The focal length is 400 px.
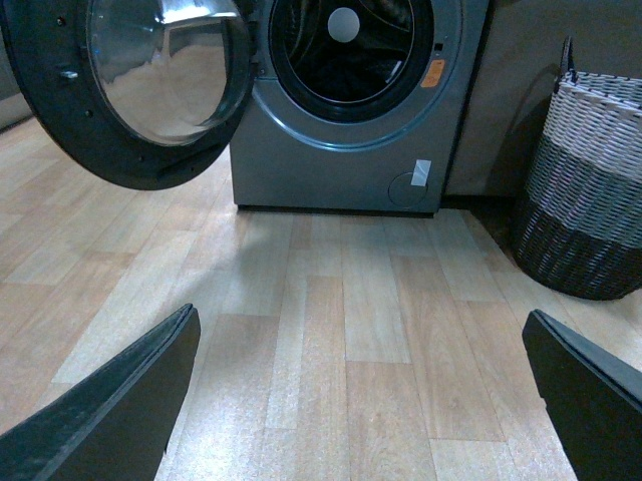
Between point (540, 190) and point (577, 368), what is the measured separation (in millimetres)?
990

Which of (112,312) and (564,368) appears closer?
(564,368)

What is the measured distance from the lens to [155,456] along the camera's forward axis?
8.4 cm

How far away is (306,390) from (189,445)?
0.676ft

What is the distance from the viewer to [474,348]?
80.5 cm

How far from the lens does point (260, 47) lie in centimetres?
88.6

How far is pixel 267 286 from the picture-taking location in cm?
93.1

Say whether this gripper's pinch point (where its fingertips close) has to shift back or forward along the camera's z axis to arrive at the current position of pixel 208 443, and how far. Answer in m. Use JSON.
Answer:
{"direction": "forward", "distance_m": 0.506}

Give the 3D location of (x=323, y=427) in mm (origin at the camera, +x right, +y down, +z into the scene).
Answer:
(5, 291, 641)

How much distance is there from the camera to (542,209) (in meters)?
0.944

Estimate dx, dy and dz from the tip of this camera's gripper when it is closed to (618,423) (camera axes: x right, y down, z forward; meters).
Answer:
(0.045, 0.015, -0.028)

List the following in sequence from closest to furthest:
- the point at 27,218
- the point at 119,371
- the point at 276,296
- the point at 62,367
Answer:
the point at 119,371 → the point at 62,367 → the point at 276,296 → the point at 27,218

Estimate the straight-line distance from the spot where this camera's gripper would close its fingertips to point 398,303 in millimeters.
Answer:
827

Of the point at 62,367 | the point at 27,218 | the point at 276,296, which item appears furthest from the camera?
the point at 27,218

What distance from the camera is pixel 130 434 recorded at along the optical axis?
0.240 ft

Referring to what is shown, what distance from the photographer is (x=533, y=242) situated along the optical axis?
985 millimetres

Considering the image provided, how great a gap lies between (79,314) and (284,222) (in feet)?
1.849

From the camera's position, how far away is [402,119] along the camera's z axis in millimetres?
1011

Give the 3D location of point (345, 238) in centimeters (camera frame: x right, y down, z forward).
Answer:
(6.9, -2.0, 111.3)

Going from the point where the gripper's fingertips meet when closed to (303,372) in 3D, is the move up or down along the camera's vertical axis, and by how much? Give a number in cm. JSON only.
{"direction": "down", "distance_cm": 21.3}

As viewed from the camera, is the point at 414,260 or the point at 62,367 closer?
the point at 62,367

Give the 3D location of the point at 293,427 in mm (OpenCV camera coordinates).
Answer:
(-43, 290, 638)

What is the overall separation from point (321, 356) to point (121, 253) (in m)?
0.591

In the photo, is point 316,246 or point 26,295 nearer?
point 26,295

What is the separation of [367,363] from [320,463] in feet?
0.703

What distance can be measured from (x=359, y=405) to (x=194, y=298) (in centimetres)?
42.8

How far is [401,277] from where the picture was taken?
0.985 meters
